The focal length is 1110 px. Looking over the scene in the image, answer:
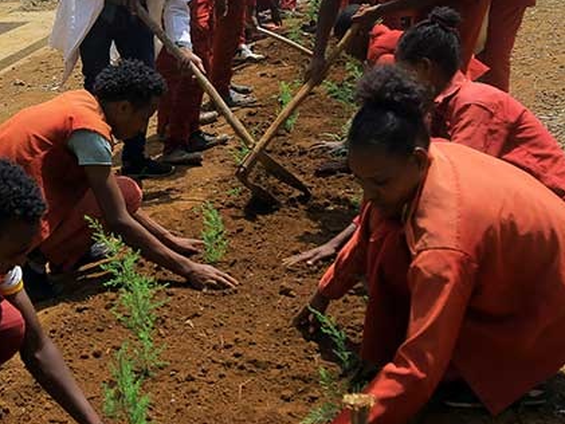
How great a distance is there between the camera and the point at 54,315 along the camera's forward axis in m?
4.17

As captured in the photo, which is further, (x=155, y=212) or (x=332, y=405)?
(x=155, y=212)

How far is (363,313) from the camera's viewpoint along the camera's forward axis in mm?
4075

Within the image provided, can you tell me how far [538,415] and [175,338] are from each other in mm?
1285

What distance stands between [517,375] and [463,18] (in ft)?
7.25

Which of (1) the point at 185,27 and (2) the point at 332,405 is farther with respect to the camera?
(1) the point at 185,27

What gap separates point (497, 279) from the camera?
9.94ft

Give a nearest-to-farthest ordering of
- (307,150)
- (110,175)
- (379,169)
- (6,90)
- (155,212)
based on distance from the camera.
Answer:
(379,169), (110,175), (155,212), (307,150), (6,90)

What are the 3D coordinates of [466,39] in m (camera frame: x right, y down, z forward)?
(0.82, -0.77, 5.00)

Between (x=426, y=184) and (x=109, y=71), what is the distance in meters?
1.55

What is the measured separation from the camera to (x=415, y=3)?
480 centimetres

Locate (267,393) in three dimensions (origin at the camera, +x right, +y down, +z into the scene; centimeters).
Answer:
(-5, 57, 357)

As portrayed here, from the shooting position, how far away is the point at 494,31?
5.49m

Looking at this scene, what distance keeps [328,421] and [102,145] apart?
129cm

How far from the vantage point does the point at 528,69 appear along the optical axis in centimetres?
794

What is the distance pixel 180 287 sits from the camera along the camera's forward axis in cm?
434

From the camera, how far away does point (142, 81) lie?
3993 millimetres

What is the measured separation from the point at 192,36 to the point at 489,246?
3872 mm

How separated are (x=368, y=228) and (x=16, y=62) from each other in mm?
6670

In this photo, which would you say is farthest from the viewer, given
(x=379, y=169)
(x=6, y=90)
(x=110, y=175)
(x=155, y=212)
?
(x=6, y=90)

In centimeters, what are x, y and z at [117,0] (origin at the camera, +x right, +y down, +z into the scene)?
(-84, -108, 562)

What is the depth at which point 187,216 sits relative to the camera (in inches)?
202
